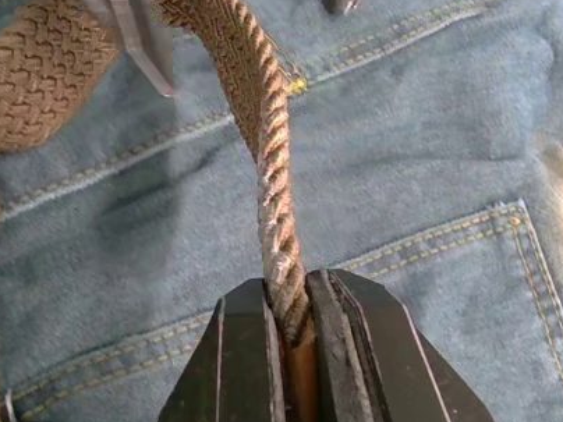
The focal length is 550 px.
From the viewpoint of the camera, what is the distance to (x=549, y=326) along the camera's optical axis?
22.0 centimetres

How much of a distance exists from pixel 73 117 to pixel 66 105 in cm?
1.1

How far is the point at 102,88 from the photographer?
0.597 ft

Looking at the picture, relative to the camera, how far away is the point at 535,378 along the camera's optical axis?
0.714 ft

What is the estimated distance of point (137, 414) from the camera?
163 millimetres

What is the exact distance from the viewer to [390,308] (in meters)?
0.076

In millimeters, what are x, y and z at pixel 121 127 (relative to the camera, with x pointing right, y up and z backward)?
(-54, 28, -183)

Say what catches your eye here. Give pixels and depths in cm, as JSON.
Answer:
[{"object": "braided belt", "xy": [233, 71], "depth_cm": 13.6}]

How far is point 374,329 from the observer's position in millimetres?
71

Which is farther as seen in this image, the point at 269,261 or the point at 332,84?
the point at 332,84

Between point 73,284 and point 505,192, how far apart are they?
17.1cm

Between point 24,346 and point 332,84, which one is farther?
point 332,84

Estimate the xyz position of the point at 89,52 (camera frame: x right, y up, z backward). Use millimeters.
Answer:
(-57, 47, -164)

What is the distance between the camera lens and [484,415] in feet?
0.205

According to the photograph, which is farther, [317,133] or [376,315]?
[317,133]

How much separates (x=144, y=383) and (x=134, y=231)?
49 mm

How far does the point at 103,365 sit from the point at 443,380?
4.97 inches

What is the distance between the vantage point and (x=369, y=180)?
0.217 m
